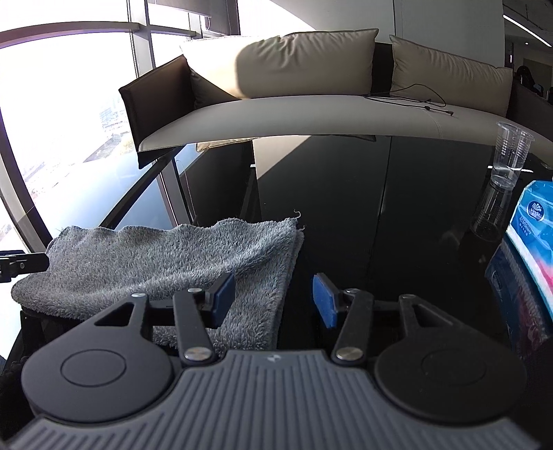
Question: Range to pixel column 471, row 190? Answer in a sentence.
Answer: The camera is separated from pixel column 471, row 190 by 284 mm.

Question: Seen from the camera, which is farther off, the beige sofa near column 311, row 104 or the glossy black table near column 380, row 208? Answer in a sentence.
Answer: Ranking the beige sofa near column 311, row 104 and the glossy black table near column 380, row 208 by depth, the farther comes out as the beige sofa.

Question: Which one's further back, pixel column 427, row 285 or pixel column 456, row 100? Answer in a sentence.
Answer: Depth comparison of pixel column 427, row 285 and pixel column 456, row 100: the farther is pixel column 456, row 100.

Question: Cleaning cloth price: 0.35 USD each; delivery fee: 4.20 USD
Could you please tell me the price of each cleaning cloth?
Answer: Each cleaning cloth costs 0.35 USD.

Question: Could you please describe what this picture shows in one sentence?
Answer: A grey cloth lies on a glossy black table in front of a gripper's black fingers, with a clear cup and a blue and white package on the right and a beige sofa by bright windows behind.

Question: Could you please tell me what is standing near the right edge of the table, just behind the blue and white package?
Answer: A clear cup

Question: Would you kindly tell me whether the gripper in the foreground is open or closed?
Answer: The gripper is open.

